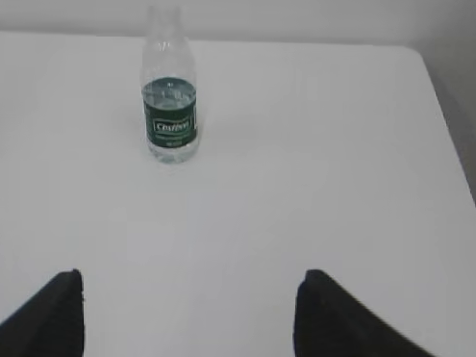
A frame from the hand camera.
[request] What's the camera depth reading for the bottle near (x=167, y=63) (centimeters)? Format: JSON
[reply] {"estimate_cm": 45.8}
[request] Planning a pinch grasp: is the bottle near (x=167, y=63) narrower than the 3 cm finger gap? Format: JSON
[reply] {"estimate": false}
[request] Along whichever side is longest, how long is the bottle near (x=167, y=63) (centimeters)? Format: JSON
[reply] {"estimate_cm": 16.9}
